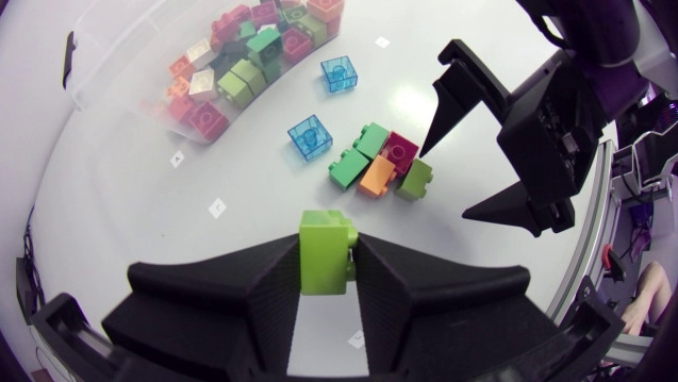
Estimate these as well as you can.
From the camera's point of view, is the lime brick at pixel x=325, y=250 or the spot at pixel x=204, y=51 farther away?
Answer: The spot at pixel x=204, y=51
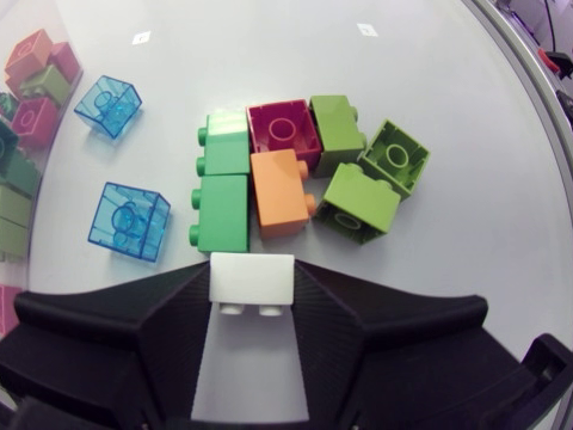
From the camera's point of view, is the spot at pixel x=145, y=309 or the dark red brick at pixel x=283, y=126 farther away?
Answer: The dark red brick at pixel x=283, y=126
